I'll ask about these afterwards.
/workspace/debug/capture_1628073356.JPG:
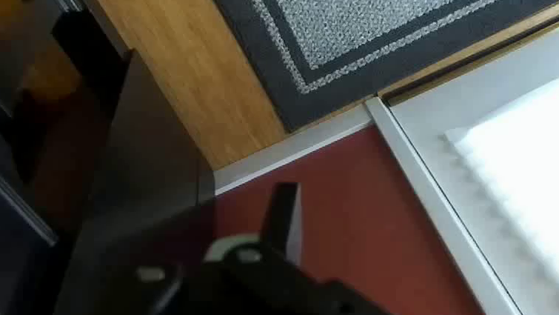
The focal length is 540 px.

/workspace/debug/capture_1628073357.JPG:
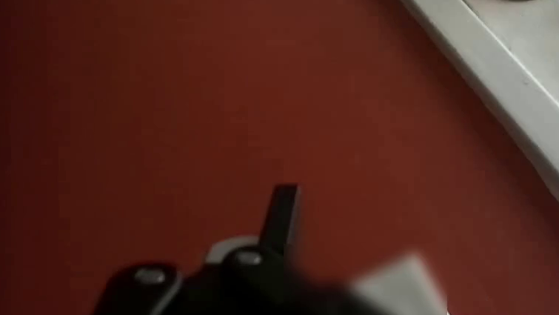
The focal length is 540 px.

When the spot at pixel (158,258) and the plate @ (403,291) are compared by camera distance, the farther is the spot at pixel (158,258).
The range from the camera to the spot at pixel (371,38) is 505 mm.
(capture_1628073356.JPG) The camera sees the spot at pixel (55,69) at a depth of 1090 mm.
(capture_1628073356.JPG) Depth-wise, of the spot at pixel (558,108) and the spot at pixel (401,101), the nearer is the spot at pixel (558,108).
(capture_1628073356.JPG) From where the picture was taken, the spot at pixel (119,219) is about 771 mm away.
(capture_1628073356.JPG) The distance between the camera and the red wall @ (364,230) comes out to 1003 mm.
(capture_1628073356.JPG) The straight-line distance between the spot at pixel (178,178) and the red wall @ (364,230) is 371 mm.
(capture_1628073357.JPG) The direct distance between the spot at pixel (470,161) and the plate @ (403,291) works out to 118 mm.
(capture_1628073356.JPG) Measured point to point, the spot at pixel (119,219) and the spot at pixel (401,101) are 734 mm apart.
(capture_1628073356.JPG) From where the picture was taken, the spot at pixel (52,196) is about 760 mm away.
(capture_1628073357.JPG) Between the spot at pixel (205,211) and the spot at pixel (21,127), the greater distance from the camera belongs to the spot at pixel (21,127).
